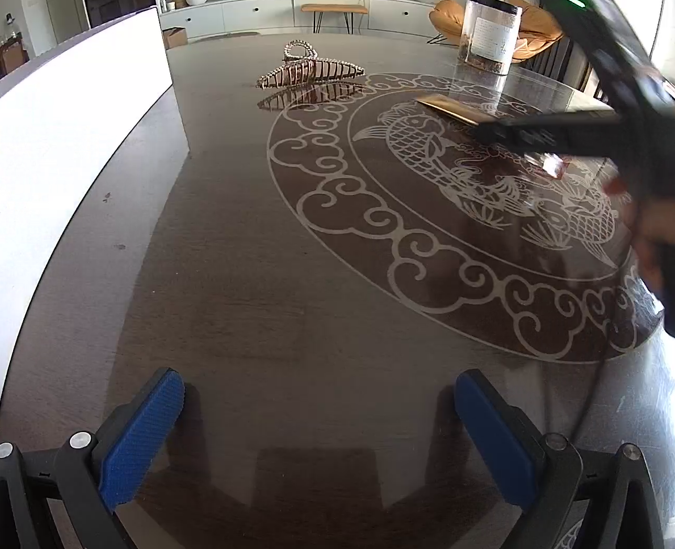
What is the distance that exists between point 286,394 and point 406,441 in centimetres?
5.1

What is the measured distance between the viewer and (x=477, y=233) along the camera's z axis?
0.177 metres

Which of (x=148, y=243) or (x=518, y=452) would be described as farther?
(x=148, y=243)

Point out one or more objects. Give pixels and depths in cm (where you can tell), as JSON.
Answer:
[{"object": "white container", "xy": [63, 126], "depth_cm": 14.3}, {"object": "tube", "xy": [445, 108], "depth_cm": 26.7}, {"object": "dark glossy table", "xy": [246, 283], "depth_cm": 14.9}, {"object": "black lid", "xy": [493, 2]}]

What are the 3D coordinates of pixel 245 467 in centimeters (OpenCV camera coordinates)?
(-3.3, 7.2, 10.3)

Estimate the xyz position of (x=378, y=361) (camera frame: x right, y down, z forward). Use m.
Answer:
(0.017, 0.036, 0.131)

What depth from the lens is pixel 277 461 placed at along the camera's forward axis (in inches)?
4.15

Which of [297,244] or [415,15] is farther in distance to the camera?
[415,15]

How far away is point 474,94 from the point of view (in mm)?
314

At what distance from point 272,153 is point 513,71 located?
1.607 feet

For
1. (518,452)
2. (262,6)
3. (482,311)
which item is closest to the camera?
(518,452)

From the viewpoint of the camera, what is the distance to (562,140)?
0.124 metres

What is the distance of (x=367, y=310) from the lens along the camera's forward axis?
0.145 metres

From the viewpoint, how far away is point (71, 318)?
13.0cm

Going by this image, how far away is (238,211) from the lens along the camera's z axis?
0.177 meters

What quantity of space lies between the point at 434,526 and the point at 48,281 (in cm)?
24.1

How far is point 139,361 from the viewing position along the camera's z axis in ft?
0.400

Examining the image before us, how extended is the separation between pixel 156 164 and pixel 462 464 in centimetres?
26.4
